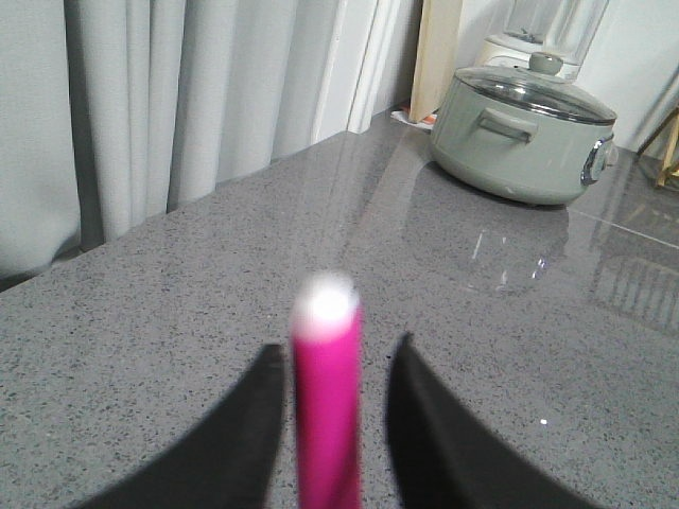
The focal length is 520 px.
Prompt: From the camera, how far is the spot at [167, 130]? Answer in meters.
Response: 0.476 meters

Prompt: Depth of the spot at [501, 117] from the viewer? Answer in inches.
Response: 26.1 inches

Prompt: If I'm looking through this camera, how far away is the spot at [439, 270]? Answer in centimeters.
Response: 52.6 centimeters

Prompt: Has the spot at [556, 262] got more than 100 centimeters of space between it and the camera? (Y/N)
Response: N

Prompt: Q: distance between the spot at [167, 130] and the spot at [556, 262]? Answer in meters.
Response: 0.446 meters

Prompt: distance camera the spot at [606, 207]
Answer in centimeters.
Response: 81.4 centimeters

